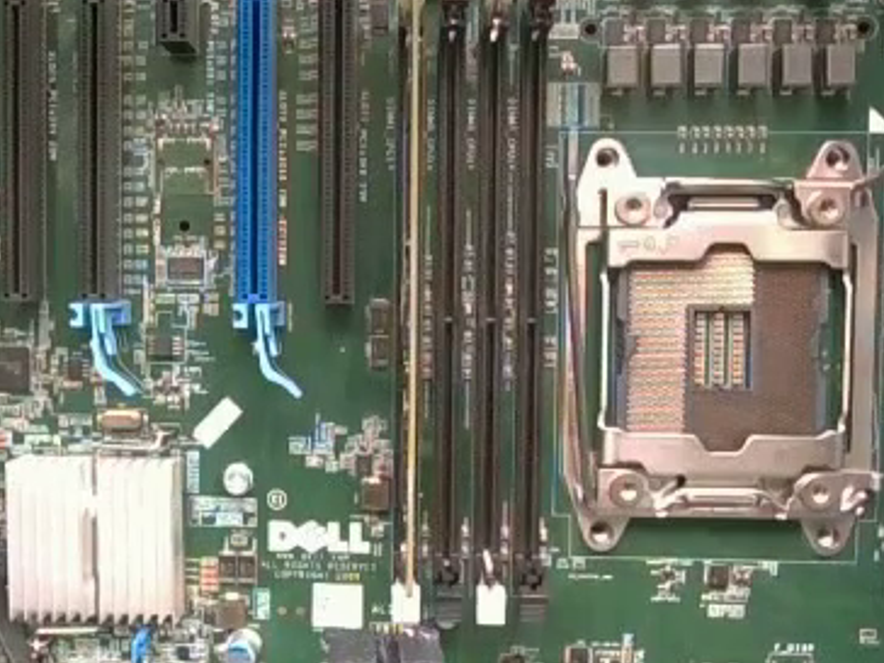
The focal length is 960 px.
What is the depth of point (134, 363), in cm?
25.0
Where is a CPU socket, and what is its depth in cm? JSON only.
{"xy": [722, 295], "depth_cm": 23.5}
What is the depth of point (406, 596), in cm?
23.2
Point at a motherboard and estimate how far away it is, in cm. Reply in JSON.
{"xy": [467, 275], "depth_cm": 24.1}
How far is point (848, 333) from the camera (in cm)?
23.0
